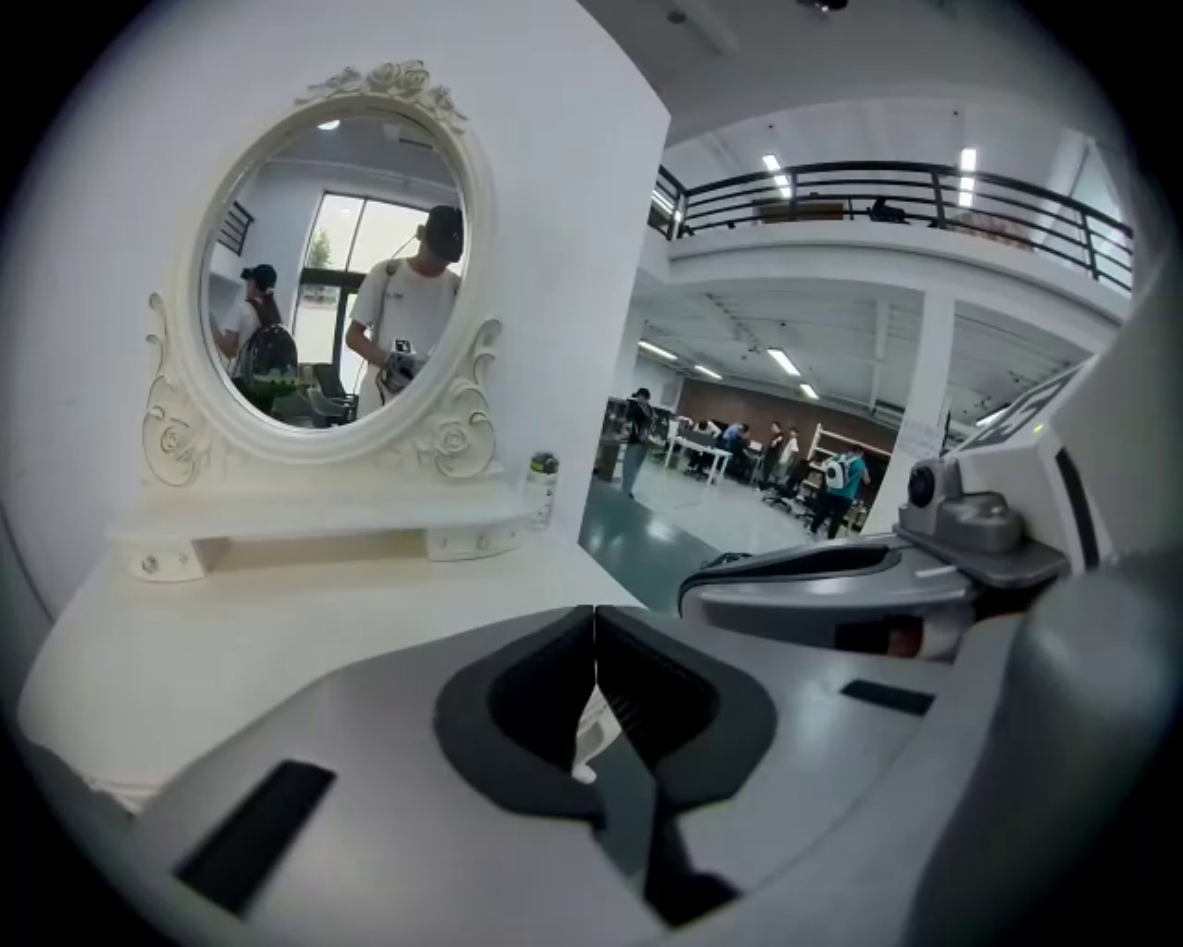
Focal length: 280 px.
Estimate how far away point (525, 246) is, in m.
0.437
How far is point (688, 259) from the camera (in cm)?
227.4
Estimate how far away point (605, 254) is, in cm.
55.1
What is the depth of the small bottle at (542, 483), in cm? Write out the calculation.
Actual size ≈ 16.6 cm
Edge pixels: (542, 452), (542, 528)
Apparent size = 528 - 452 = 76 px
Depth = focal length × actual size / apparent size = 280 × 16.6 / 76 = 61.2 cm
